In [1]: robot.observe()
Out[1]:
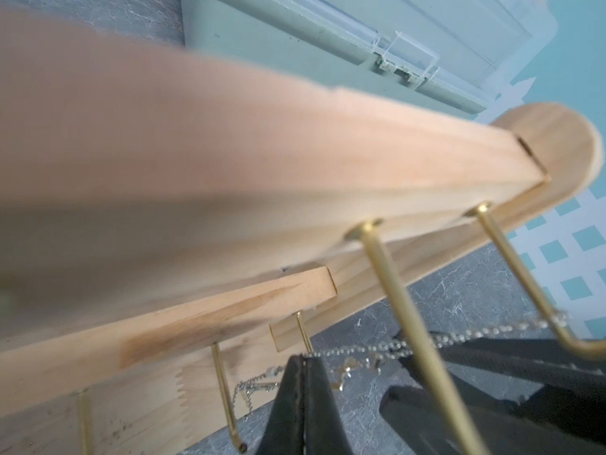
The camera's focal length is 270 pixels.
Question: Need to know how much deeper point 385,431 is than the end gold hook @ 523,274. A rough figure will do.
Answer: approximately 16 cm

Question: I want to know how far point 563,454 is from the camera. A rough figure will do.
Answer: approximately 8 cm

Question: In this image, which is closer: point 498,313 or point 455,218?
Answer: point 455,218

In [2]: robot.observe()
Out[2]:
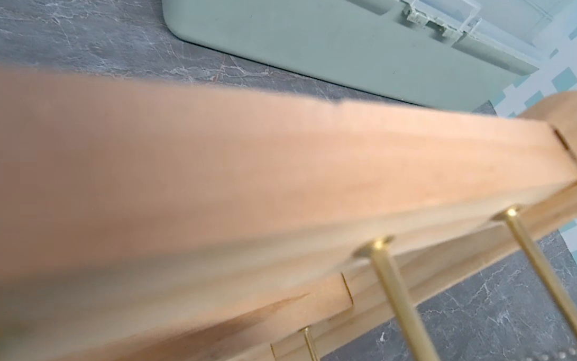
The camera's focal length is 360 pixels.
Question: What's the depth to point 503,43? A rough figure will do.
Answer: approximately 35 cm

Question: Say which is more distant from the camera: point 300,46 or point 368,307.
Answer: point 300,46

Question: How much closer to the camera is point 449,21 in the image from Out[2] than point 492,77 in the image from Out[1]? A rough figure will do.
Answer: 7 cm

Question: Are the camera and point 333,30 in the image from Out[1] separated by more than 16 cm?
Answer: yes

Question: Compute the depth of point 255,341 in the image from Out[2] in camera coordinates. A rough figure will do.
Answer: approximately 12 cm

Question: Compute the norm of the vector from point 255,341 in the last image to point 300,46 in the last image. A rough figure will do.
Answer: approximately 25 cm

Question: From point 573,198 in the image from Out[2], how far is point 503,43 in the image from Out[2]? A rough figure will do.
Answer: approximately 35 cm

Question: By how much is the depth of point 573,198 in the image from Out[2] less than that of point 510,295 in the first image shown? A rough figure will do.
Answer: 34 cm

